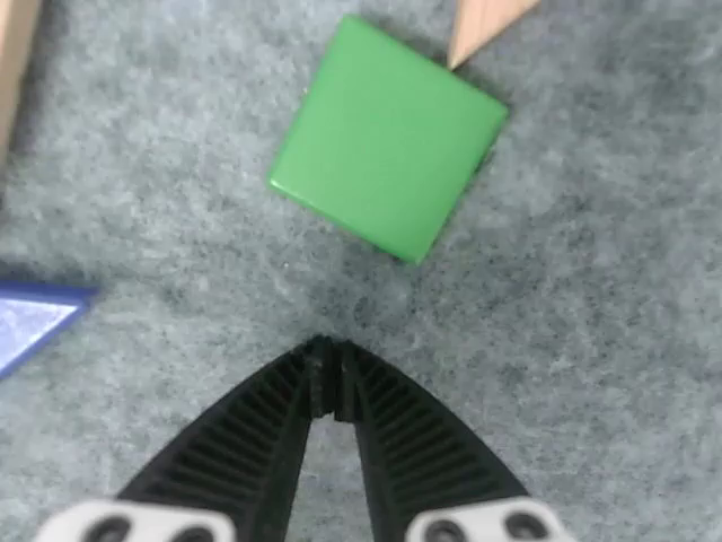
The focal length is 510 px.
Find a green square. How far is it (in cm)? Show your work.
Position in the image: (389, 136)
Edge pixels: (337, 223), (429, 60)
Apparent span = √((429 - 337)² + (223 - 60)²) = 187 px
Real span ≈ 3.4 cm
Distance from the camera = focal length · real span / apparent span = 510 · 3.4 / 187 = 9.3 cm
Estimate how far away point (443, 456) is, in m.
0.09
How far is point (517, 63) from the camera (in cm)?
10.2
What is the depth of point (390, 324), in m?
0.12
